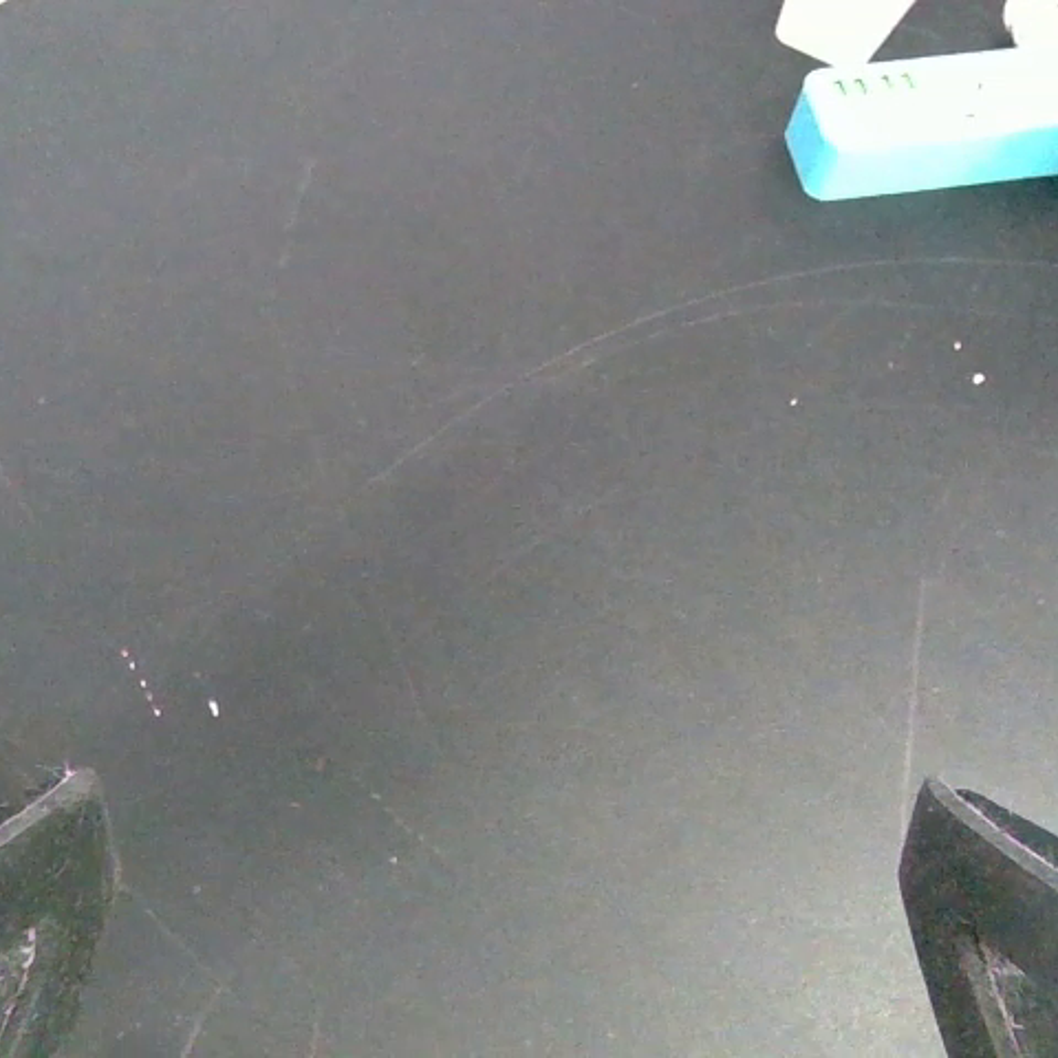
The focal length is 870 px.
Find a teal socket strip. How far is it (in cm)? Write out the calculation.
Location: (902, 126)
Opposite edges: (971, 54), (986, 181)
Span in the image = √((986 - 971)² + (181 - 54)²) = 128 px
True span ≈ 5.6 cm
Distance = focal length × true span / span in the image = 870 × 5.6 / 128 = 38.1 cm
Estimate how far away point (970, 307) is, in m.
0.374
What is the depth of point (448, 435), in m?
0.356
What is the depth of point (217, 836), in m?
0.298
